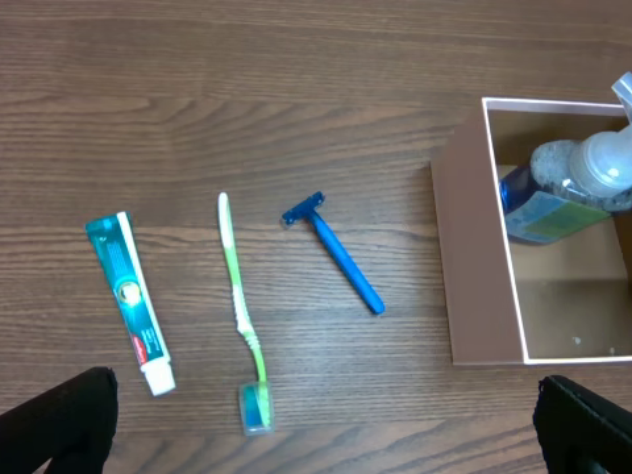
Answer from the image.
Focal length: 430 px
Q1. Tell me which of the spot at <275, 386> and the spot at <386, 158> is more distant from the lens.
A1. That would be the spot at <386, 158>.

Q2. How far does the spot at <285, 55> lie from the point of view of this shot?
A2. Around 418 millimetres.

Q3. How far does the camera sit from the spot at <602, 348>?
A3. About 365 millimetres from the camera.

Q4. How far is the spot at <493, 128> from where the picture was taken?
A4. Its depth is about 339 millimetres.

